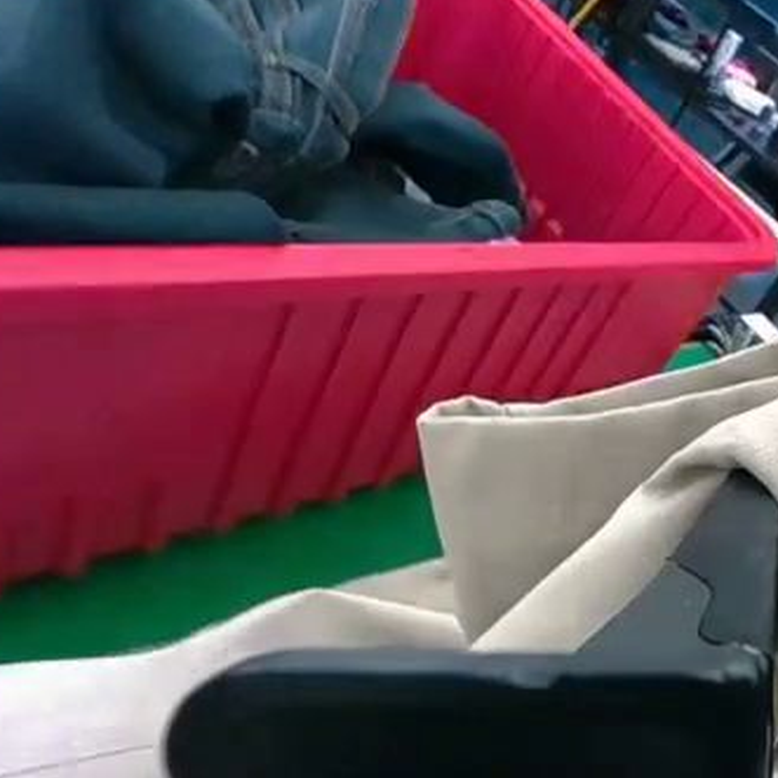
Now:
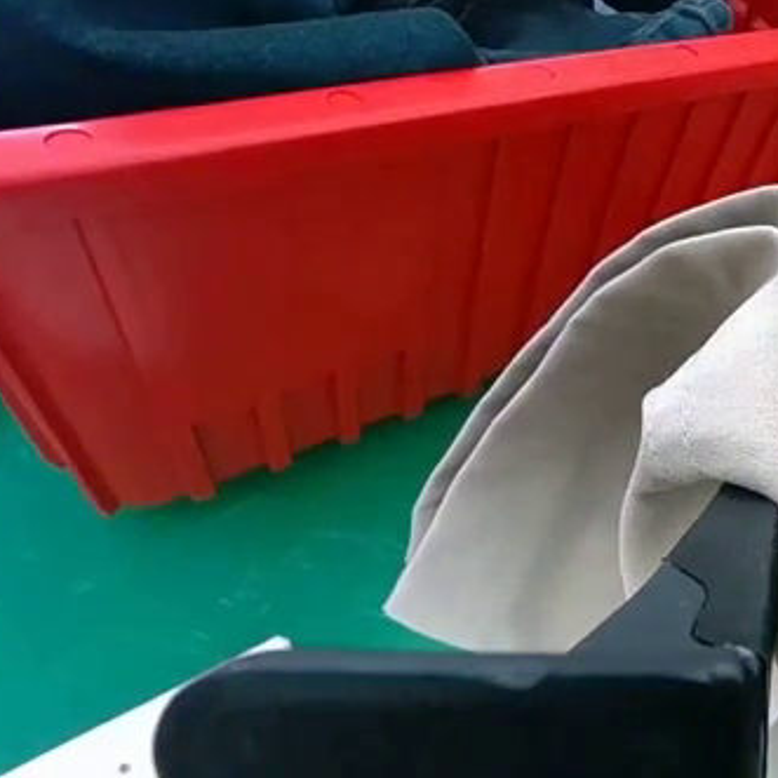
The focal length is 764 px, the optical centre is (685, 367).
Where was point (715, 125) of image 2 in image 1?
[493, 311]
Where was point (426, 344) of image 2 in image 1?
[184, 479]
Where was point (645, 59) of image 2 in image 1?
[432, 256]
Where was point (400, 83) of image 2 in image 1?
[210, 250]
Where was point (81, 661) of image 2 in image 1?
out of view
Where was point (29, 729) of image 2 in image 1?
out of view
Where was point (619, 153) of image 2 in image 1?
[403, 326]
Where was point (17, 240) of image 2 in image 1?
out of view
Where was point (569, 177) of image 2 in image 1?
[355, 340]
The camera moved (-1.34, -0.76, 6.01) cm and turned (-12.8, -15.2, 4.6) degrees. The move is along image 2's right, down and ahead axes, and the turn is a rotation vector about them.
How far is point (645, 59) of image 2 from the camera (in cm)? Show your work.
Match in image 1: (432, 256)
Lens distortion: small
Corrected for the turn = (432, 256) rotated by (12.8, 15.2, -4.6) degrees = (621, 96)
Shift in y = 96 − 59 = 37 px
Pixels from centre = 96 − 367 = -271 px
Depth = (focal length × move down − pixels from centre × move ahead) ÷ shift = (764 × (-0.76) − (-271) × 6.01) ÷ 37 = (-580.64 − (-1628.71)) ÷ 37 = 1048.07 ÷ 37 = 28.3 cm
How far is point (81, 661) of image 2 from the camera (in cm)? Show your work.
Match in image 1: out of view, so can't triangulate
Depth by eye ≈ 29.6 cm
